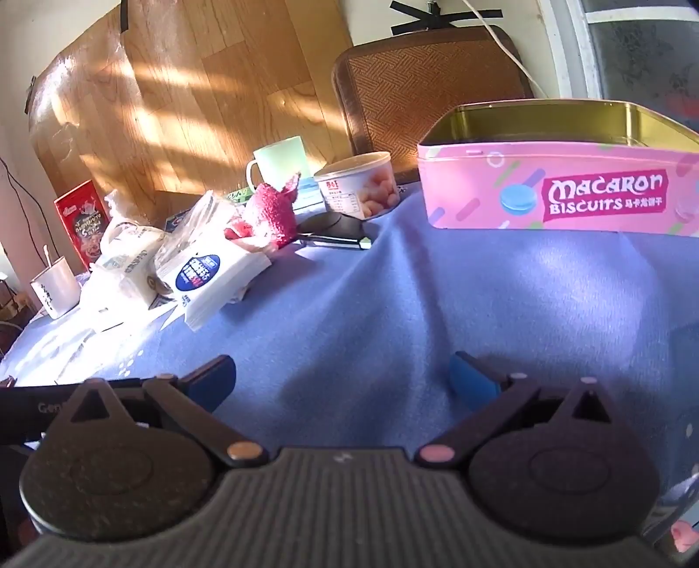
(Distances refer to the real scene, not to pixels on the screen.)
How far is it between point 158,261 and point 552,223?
374 millimetres

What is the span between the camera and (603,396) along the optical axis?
0.206 ft

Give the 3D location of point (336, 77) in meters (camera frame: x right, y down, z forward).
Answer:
(-0.006, -0.350, 0.486)

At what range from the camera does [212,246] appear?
291 millimetres

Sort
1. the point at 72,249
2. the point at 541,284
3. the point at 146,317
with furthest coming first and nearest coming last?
the point at 72,249 > the point at 146,317 > the point at 541,284

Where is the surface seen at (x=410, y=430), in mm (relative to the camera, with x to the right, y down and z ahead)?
(30, 63, 125)

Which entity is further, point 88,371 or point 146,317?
point 146,317

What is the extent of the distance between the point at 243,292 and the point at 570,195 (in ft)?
0.886

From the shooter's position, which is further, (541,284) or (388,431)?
(541,284)

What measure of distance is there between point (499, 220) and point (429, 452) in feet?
0.725

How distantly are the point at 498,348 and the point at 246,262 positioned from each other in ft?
0.608

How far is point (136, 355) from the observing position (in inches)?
9.37

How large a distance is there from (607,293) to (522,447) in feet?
0.502

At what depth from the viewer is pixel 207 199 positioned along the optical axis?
0.345 m

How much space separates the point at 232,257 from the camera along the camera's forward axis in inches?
10.03

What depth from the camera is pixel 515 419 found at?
0.068 meters

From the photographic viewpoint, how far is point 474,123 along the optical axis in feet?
1.470

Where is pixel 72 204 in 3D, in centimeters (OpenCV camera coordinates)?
(-50.8, -14.5, 45.3)

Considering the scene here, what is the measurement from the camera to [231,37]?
448 millimetres

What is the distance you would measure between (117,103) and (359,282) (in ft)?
2.168

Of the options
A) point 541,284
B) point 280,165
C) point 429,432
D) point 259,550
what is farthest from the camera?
point 280,165

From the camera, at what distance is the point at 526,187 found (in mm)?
204

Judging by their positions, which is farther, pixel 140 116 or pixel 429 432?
pixel 140 116
